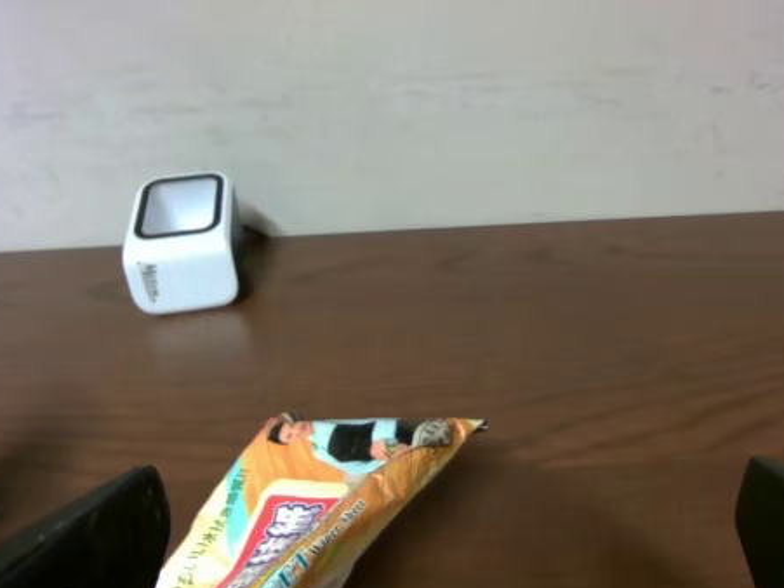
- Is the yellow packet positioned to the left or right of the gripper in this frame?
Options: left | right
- left
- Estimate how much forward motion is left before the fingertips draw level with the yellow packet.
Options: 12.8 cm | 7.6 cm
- 12.8 cm
